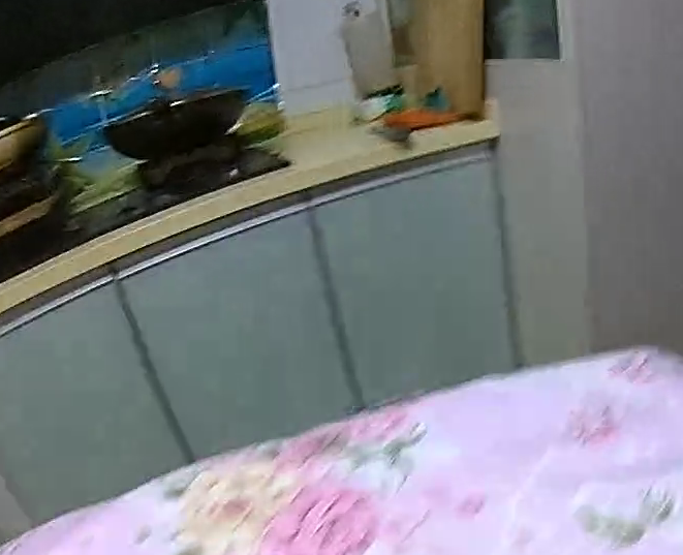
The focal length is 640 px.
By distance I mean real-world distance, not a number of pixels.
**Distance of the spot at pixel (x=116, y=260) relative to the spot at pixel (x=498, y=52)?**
As the crow flies, the spot at pixel (x=498, y=52) to the spot at pixel (x=116, y=260) is 77.7 cm.

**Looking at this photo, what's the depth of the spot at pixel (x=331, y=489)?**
From the lens, the spot at pixel (x=331, y=489) is about 43.4 cm away.

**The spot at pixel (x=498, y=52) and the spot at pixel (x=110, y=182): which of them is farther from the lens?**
Measured from the camera, the farther of the spot at pixel (x=498, y=52) and the spot at pixel (x=110, y=182) is the spot at pixel (x=110, y=182).

